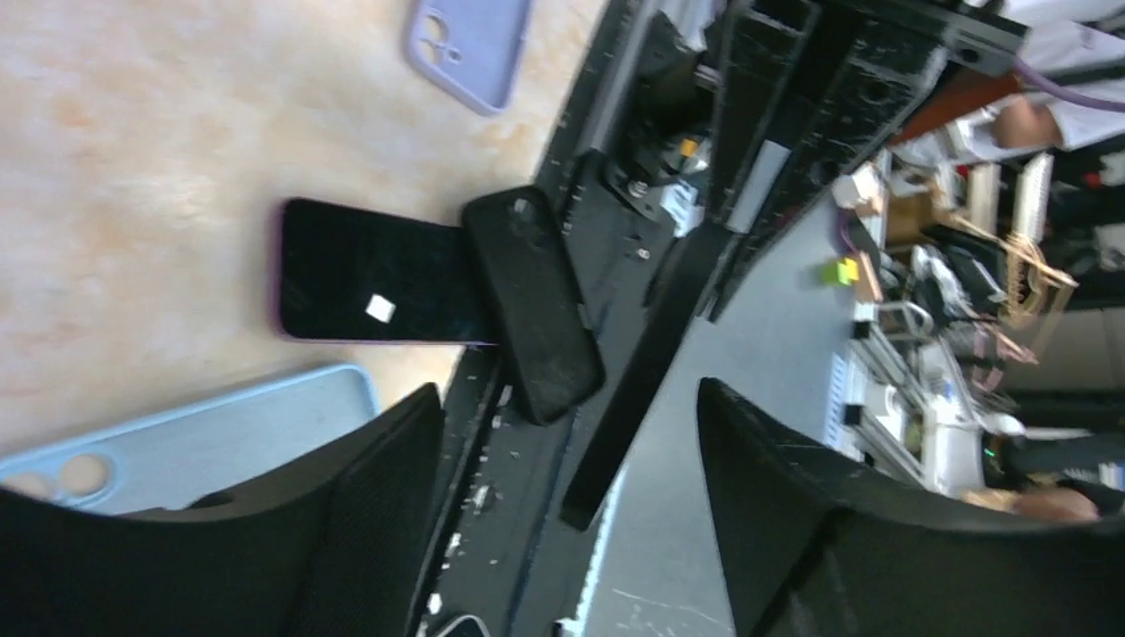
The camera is 0.295 meters above the table.
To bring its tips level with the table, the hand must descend 0.187 meters.
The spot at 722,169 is 0.197 meters above the table.
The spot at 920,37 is 0.262 meters above the table.
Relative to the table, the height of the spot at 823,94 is 0.236 meters.
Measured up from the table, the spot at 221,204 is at 0.000 meters.
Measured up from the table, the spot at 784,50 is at 0.232 meters.
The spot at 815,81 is 0.235 meters above the table.
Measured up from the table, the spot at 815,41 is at 0.238 meters.
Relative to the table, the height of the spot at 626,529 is 0.000 meters.
